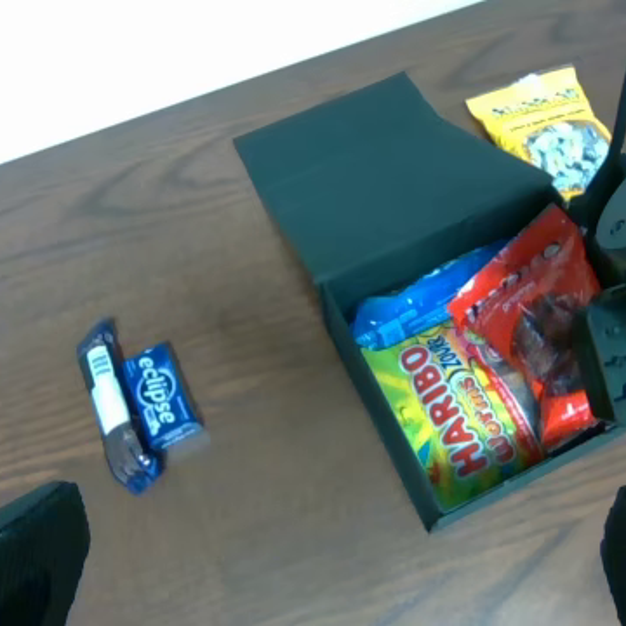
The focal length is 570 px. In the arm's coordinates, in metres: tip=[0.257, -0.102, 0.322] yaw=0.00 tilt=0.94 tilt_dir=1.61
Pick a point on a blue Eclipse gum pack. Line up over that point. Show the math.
Blue Eclipse gum pack: pixel (171, 425)
Where the gripper would land: (366, 588)
Gap right in the image ≈ -0.146 m
Gap up in the image ≈ 0.110 m
Image right, in the arm's axes = (cos(yaw), sin(yaw)) = (cos(0.00), sin(0.00)) = (1.000, 0.000)
Image up, in the arm's axes = (-sin(yaw), cos(yaw)) = (0.000, 1.000)
Move = gap right × image right + gap up × image up = -0.146 × (1.000, 0.000) + 0.110 × (0.000, 1.000) = (-0.146, 0.110) m
New position = tip + move = (0.257, -0.102) + (-0.146, 0.110) = (0.111, 0.008) m
Length of the move = √((-0.146)² + 0.110²) = 0.183 m
Already lined up (within 0.02 m)? 0.183 ≥ 0.02, so no
